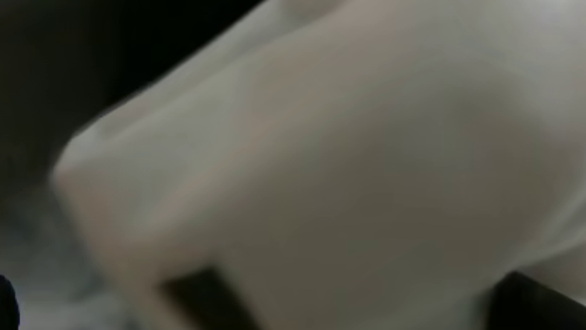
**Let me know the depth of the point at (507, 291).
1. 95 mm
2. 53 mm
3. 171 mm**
1. 95 mm

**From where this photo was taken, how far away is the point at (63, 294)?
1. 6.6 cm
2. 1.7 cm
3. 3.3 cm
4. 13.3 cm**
4. 13.3 cm

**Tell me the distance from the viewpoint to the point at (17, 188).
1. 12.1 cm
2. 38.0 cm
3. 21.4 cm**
1. 12.1 cm

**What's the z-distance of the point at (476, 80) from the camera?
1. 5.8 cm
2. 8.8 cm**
2. 8.8 cm

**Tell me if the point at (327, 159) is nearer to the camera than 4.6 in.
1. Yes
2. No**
1. Yes

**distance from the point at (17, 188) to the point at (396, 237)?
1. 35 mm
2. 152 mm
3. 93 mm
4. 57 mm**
3. 93 mm

